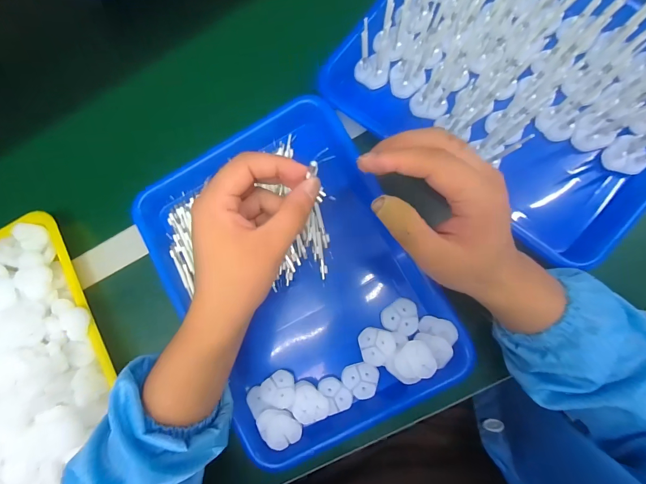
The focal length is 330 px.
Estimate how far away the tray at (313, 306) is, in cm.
35.0
